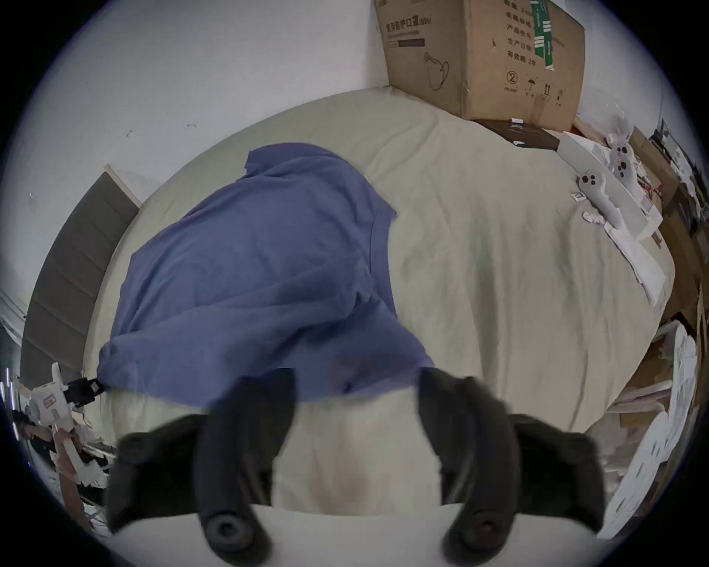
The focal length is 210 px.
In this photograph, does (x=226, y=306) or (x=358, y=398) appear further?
(x=226, y=306)

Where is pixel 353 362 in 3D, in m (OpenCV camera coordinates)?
(0.000, 0.069, 0.178)

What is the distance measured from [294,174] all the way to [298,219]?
10.2cm

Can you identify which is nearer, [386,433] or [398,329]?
[386,433]

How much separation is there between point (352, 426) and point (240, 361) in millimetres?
129

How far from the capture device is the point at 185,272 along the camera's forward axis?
27.1cm

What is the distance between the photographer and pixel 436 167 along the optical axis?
26.9 centimetres

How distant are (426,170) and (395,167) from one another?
0.152 feet

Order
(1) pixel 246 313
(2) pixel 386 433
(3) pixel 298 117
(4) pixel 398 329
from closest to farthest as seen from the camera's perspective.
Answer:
(2) pixel 386 433 → (4) pixel 398 329 → (1) pixel 246 313 → (3) pixel 298 117

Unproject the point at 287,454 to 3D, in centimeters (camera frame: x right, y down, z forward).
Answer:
(-5.8, 14.7, 13.5)

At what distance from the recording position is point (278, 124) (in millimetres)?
559

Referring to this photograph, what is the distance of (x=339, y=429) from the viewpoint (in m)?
0.141

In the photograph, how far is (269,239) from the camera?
257mm

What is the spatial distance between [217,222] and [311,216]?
0.200m

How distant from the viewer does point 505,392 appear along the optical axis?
0.125 meters

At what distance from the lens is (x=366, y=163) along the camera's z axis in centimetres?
30.0

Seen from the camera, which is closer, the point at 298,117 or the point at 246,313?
the point at 246,313

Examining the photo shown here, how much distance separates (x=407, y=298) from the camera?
183 mm

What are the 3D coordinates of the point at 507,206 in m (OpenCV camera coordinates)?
(0.199, -0.101, 0.213)

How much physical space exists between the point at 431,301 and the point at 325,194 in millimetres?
203

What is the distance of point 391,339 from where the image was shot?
0.595 feet

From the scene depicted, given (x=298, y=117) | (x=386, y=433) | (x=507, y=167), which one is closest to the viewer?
(x=386, y=433)

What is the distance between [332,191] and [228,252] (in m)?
0.173
